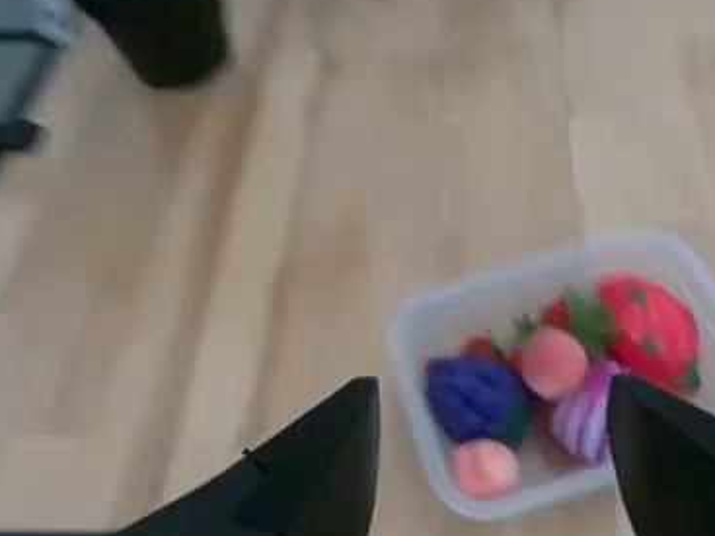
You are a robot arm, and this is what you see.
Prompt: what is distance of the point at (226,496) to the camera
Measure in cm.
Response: 6.5 cm.

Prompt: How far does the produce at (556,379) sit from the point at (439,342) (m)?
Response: 0.069 m.

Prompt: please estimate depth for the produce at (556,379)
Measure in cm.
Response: 28.3 cm.

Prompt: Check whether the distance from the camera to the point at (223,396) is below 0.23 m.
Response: No.

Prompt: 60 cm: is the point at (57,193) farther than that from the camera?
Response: No.

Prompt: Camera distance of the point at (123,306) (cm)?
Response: 40.6 cm.

